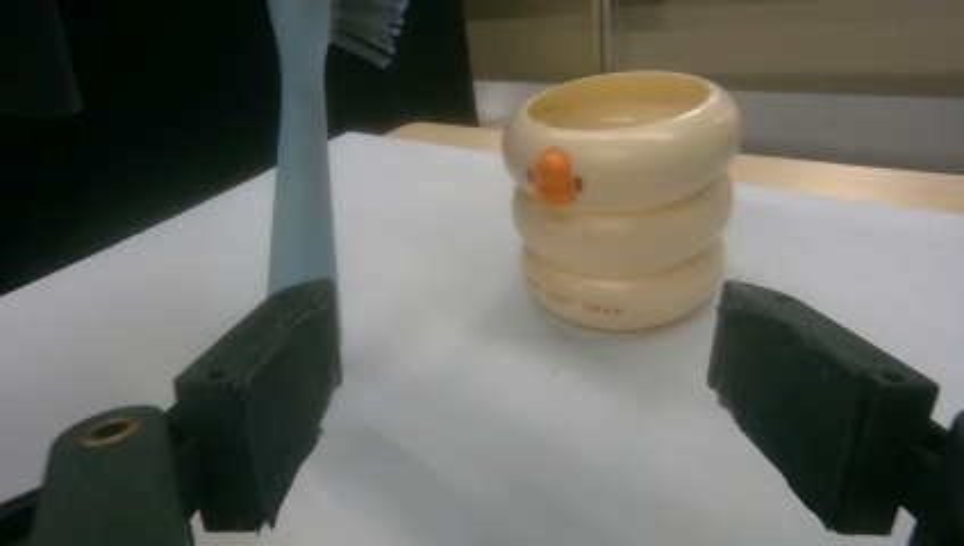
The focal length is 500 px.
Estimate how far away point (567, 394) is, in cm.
21.5
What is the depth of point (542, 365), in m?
0.23
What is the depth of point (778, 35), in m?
1.34
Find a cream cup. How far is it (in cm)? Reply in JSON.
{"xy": [621, 142], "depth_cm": 18.6}
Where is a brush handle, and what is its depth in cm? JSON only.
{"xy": [303, 224], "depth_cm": 17.4}
